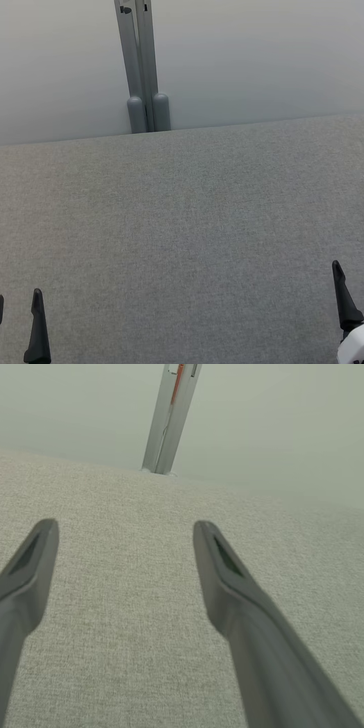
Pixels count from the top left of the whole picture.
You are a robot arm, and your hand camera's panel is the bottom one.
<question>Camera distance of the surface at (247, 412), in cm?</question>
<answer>78.7 centimetres, roughly.</answer>
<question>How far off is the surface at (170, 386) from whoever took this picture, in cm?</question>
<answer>71.0 centimetres.</answer>
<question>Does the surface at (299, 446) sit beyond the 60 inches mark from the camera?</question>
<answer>No.</answer>
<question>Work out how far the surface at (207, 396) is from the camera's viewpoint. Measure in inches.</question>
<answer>29.2 inches, roughly.</answer>
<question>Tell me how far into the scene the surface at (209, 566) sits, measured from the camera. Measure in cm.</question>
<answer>That's 9.2 centimetres.</answer>
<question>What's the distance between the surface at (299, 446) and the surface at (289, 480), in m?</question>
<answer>Close to 0.090 metres.</answer>
